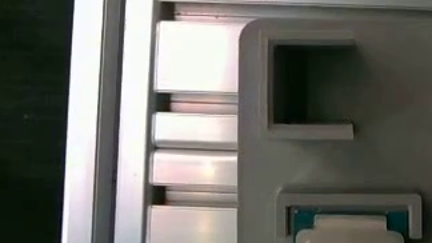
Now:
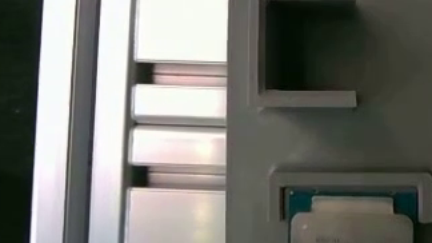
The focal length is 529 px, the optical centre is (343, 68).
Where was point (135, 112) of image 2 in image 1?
[155, 138]
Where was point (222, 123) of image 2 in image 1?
[233, 147]
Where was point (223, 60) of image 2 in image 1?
[234, 91]
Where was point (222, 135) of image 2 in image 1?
[233, 158]
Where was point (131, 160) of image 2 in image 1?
[151, 181]
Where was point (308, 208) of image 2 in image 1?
[311, 226]
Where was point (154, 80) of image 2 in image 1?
[171, 108]
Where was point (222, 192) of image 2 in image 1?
[233, 210]
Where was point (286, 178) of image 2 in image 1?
[291, 198]
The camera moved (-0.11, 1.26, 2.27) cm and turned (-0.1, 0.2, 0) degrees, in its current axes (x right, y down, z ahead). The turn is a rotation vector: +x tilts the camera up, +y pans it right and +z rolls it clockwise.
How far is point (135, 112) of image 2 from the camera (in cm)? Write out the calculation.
In image 1: (155, 138)
Lens distortion: small
Corrected for the turn = (155, 138) rotated by (0.1, -0.2, 0) degrees = (153, 137)
Parallax in y = 137 - 112 = 25 px
Pixels from centre = 137 - 68 = 69 px
Depth = (focal length * move down - pixels from centre * move ahead) / parallax = (529 * 1.26 - 69 * 2.27) / 25 = (666.54 - 156.63) / 25 = 509.91 / 25 = 20.4 cm
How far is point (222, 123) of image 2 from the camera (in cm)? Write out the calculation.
In image 1: (233, 147)
Lens distortion: small
Corrected for the turn = (233, 147) rotated by (0.1, -0.2, 0) degrees = (231, 146)
Parallax in y = 146 - 123 = 23 px
Pixels from centre = 146 - 68 = 78 px
Depth = (focal length * move down - pixels from centre * move ahead) / parallax = (529 * 1.26 - 78 * 2.27) / 23 = (666.54 - 177.06) / 23 = 489.48 / 23 = 21.3 cm
